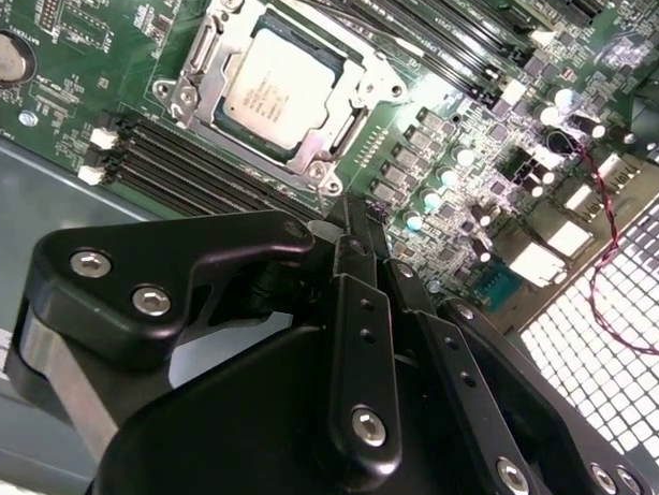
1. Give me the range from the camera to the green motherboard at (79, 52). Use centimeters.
approximately 19.0cm
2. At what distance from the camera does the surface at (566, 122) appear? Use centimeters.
approximately 20.3cm
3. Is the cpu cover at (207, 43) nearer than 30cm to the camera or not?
yes
